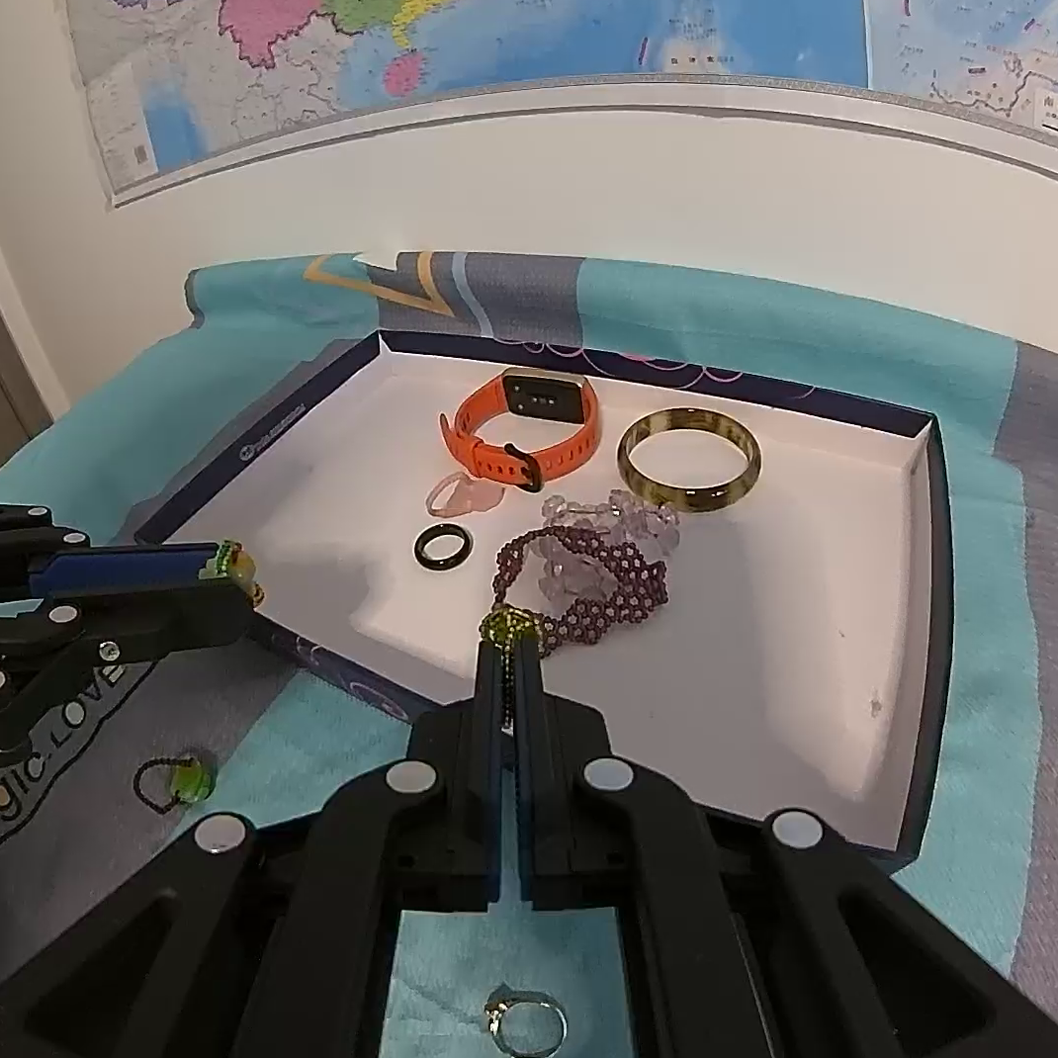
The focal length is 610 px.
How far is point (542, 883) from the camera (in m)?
0.07
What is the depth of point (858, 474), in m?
0.23
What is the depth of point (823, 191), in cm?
24.6
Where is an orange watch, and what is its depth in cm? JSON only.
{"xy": [560, 398], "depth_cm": 28.0}
